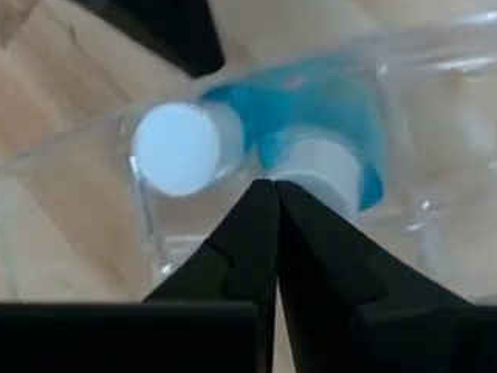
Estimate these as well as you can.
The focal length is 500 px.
Edge to edge, how wide is the white cap near (x=188, y=144)? 0.027 m
At what distance from the camera does the white cap near (x=188, y=144) appear? 0.116 m
